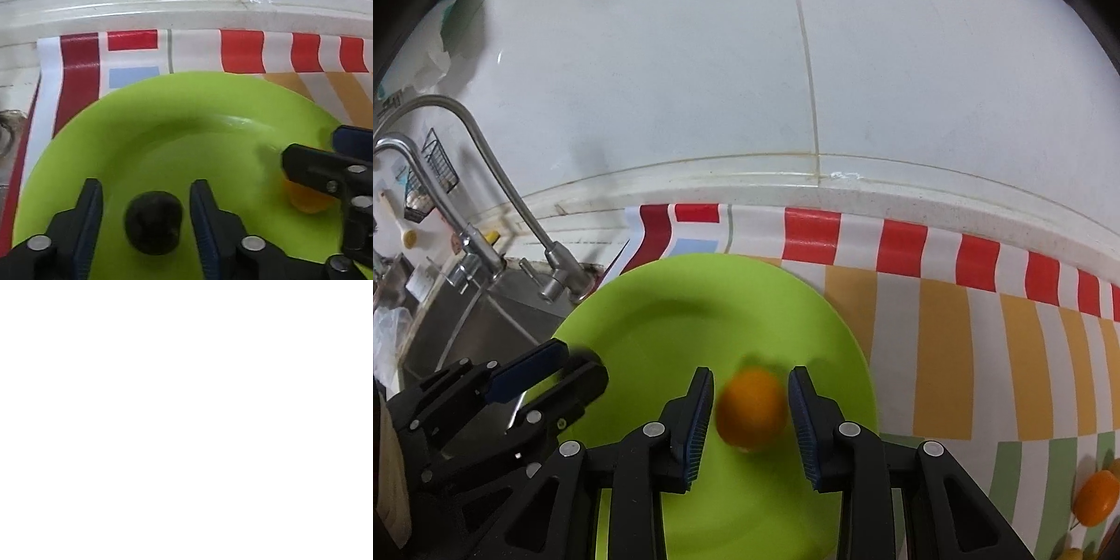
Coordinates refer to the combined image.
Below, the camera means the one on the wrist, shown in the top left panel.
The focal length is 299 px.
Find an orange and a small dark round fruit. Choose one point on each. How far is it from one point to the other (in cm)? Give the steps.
Orange: at (308, 202), depth ≈ 14.0 cm
Small dark round fruit: at (153, 224), depth ≈ 13.1 cm
Offset in the image plane ≈ 8.5 cm
Depth offset = 14.0 - 13.1 = 0.9 cm
Distance = sqrt(offset in the image plane^2 + depth offset^2) = sqrt(8.5^2 + 0.9^2) = 8.5 cm
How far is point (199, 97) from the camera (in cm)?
20.2
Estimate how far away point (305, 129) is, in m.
0.183
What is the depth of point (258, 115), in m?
0.194
